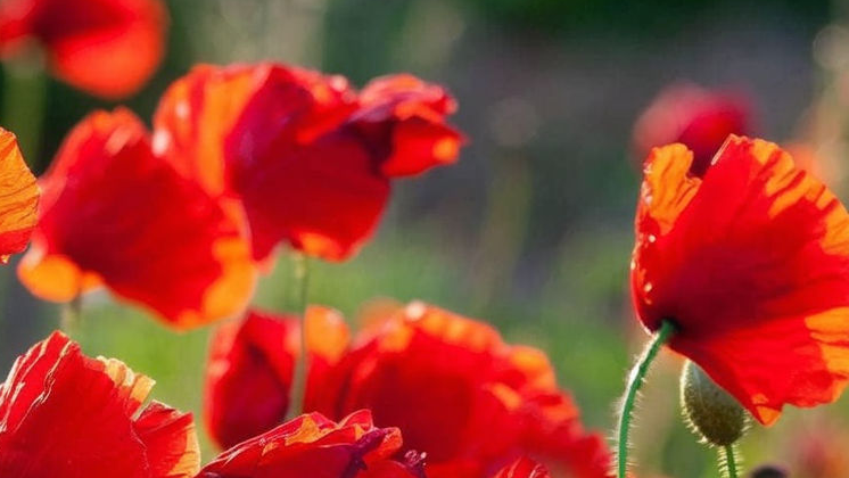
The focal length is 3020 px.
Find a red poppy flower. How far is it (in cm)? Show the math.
Location: (303, 147)
Edges: (156, 136), (454, 158)
Size in the image = √((454 - 156)² + (158 - 136)²) = 299 px
Physical size ≈ 7.5 cm
Depth = focal length · physical size / size in the image = 3020 · 7.5 / 299 = 75.8 cm
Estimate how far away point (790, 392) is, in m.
0.611
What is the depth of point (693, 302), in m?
0.606
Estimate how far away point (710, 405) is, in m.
0.631
